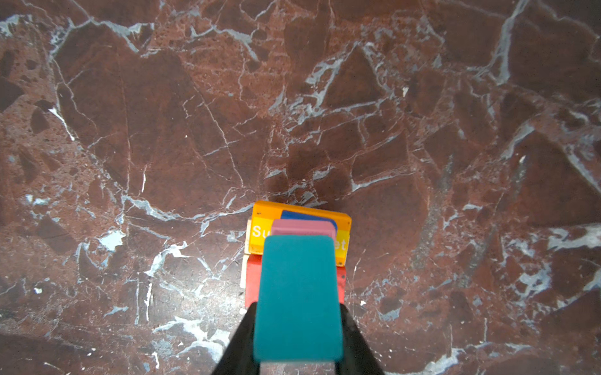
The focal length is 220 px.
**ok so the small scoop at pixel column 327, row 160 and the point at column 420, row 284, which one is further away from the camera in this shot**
No small scoop in view

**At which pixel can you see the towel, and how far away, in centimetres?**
Towel not found

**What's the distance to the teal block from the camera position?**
Roughly 8.0 centimeters

